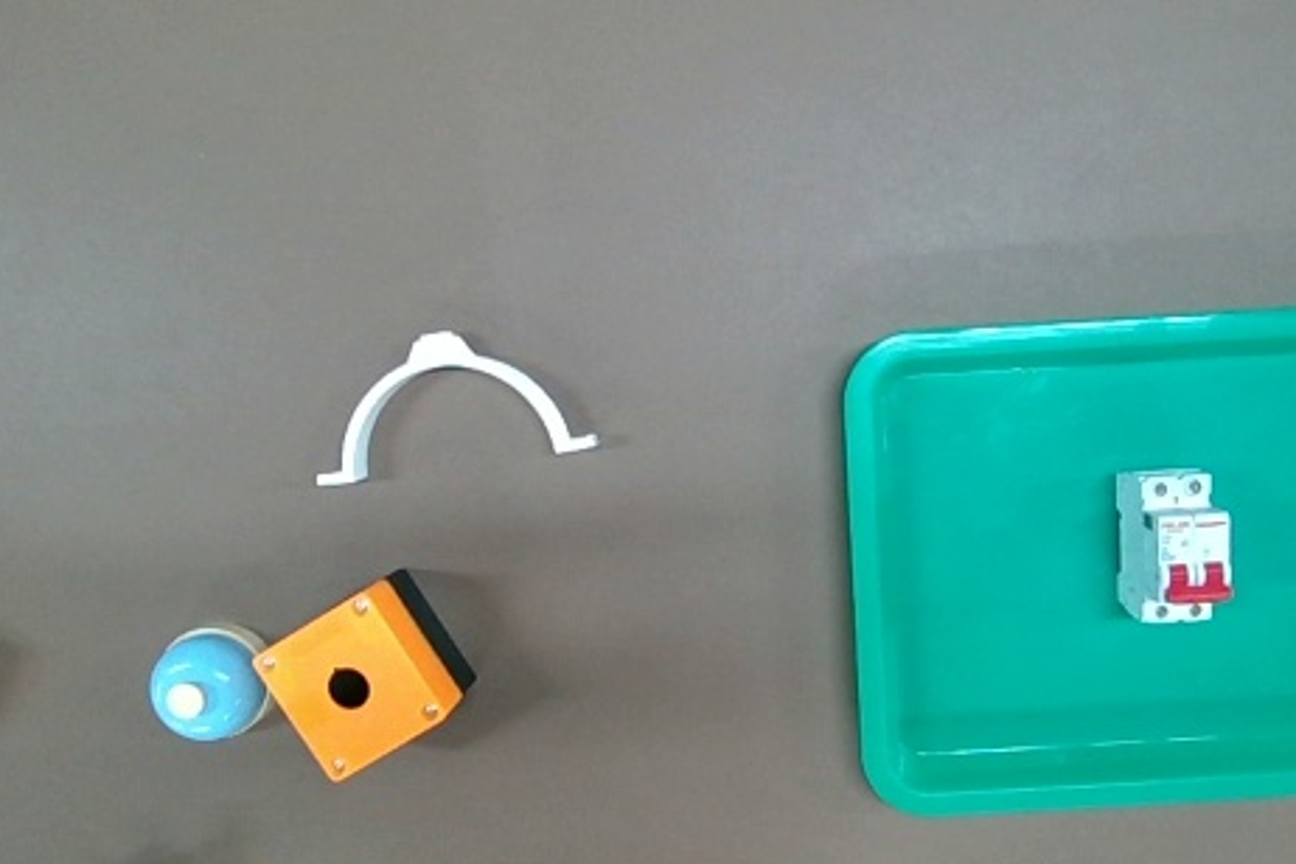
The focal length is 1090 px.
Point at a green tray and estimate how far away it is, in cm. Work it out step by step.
Position in the image: (1011, 685)
Edges: (1160, 319), (1187, 797)
Size in pixels = sqrt((1187 - 1160)**2 + (797 - 319)**2) = 479 px
Actual size ~ 26.4 cm
Depth = focal length * actual size / size in pixels = 1090 * 26.4 / 479 = 60.1 cm
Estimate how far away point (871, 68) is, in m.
0.566
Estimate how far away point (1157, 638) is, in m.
0.609
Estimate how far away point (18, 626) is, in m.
0.617
